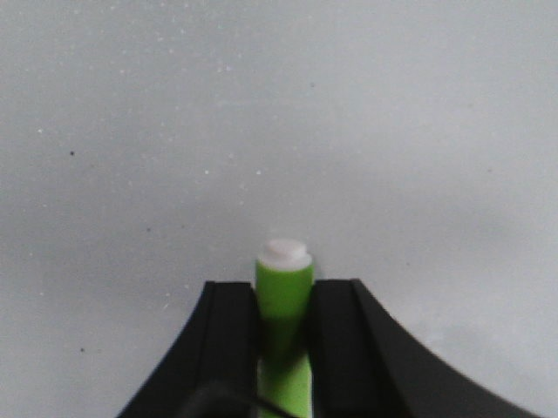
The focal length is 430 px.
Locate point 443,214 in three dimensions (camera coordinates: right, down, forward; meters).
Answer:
(0.048, 0.005, 0.124)

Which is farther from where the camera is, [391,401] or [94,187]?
[94,187]

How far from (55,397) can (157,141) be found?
0.287 feet

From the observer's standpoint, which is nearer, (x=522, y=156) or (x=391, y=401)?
(x=391, y=401)

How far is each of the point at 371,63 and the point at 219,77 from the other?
0.137 feet

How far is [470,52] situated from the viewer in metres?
0.12

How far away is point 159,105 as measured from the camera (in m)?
0.12

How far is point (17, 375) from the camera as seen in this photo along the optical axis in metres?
0.14

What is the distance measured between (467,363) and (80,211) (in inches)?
4.90

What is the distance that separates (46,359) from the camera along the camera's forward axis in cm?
13.3

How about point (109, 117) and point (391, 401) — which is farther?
point (109, 117)

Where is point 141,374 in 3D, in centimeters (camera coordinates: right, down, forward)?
(-4.2, 5.5, 13.4)

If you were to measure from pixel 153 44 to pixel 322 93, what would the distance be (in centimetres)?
4.8

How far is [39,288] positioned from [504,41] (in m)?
0.15

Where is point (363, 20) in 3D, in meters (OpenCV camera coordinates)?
(0.023, -0.048, 0.115)

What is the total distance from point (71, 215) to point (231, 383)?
2.96 inches

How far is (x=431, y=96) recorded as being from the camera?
0.12 m

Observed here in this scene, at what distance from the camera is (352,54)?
117mm

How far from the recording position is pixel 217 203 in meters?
0.12

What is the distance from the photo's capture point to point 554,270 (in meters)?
0.13

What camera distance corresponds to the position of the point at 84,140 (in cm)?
12.2
